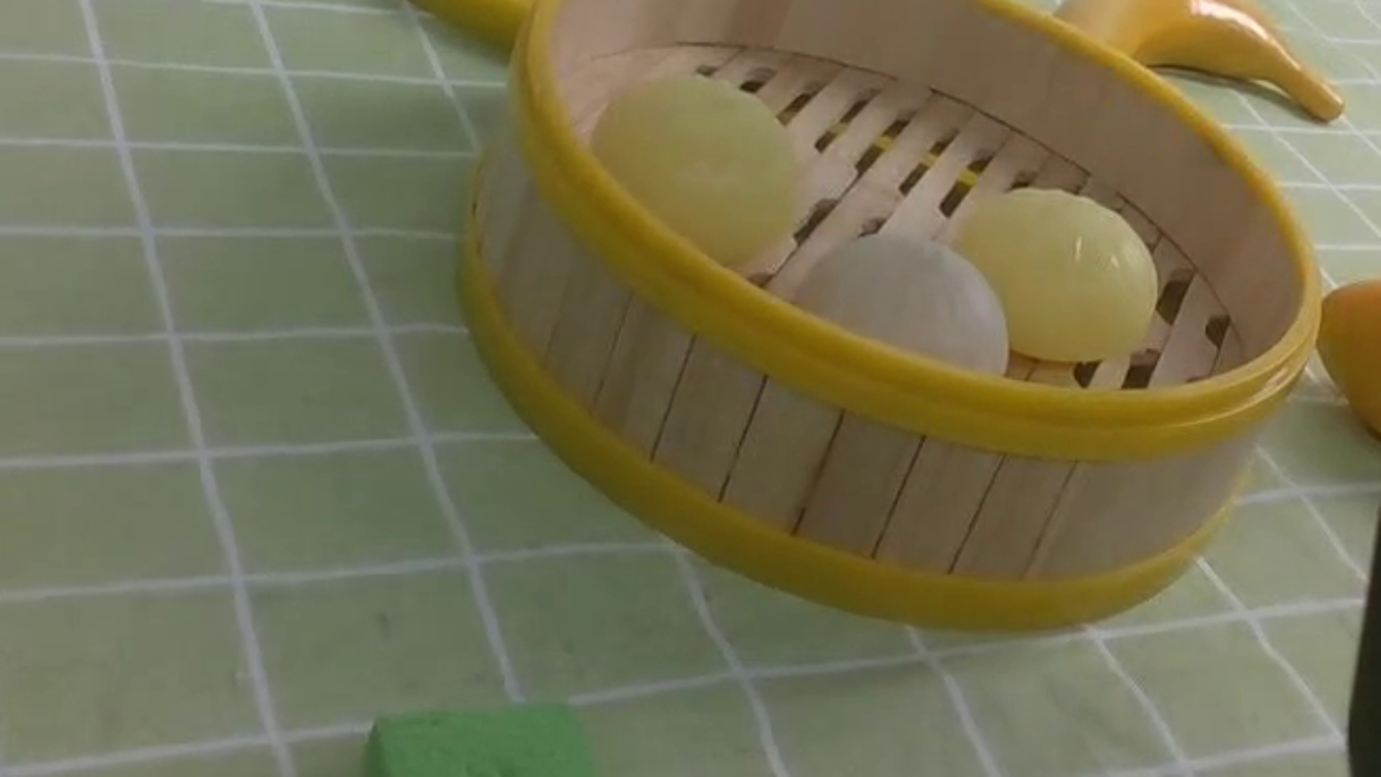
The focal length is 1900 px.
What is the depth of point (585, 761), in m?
0.328
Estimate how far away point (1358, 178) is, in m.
0.744
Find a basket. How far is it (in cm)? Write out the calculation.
Position in the image: (963, 501)
Edges: (501, 129), (1250, 444)
Size in the image = sqrt((1250 - 501)^2 + (444 - 129)^2) = 813 px
Actual size: about 19.3 cm
Distance = focal length * actual size / size in the image = 1900 * 19.3 / 813 = 45.1 cm
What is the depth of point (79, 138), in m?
0.488
